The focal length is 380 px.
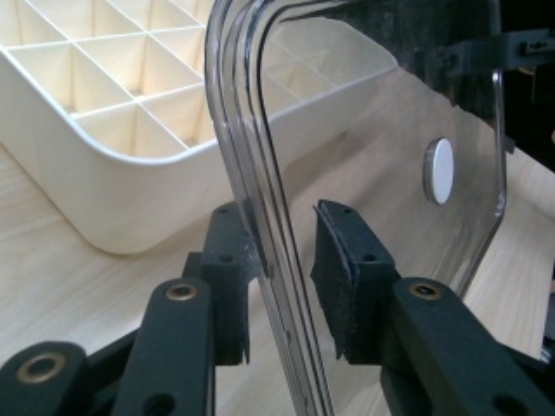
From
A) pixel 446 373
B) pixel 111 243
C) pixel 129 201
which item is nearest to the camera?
pixel 446 373

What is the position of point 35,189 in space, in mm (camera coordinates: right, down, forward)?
(-136, -10, 201)

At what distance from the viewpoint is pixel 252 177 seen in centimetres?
8.6

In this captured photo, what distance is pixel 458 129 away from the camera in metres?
0.282

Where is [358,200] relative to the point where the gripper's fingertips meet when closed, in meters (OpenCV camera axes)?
(0.039, -0.011, 0.076)

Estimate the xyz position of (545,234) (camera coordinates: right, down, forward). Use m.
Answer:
(0.277, 0.028, 0.412)

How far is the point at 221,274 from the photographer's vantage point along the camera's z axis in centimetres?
7.6

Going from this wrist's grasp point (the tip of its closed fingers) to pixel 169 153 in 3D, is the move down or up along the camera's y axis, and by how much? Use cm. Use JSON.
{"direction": "up", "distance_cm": 3.9}

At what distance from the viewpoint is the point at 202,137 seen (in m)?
0.264

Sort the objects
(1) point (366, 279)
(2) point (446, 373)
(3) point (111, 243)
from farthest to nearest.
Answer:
(3) point (111, 243), (1) point (366, 279), (2) point (446, 373)

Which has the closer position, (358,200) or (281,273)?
(281,273)

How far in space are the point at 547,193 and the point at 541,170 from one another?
0.200ft

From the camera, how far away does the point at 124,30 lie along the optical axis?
10.69 inches

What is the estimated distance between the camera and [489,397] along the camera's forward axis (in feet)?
0.162

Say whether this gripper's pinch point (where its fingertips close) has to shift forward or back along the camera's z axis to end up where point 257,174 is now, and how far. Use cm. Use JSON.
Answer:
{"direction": "back", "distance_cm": 2.8}

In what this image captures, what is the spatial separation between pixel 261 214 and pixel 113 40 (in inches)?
8.47

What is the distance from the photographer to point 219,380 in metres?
0.178

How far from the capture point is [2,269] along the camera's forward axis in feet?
0.548

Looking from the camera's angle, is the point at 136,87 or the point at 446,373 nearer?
the point at 446,373

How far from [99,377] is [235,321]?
2.7 centimetres

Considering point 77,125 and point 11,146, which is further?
point 11,146

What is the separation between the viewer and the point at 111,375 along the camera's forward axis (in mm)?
63

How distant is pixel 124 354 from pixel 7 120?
176mm

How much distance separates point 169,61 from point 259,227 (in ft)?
0.691

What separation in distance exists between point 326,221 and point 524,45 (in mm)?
277

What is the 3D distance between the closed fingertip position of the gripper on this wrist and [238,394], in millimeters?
105

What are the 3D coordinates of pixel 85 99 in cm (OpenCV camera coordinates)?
(-12.4, -7.0, 23.4)
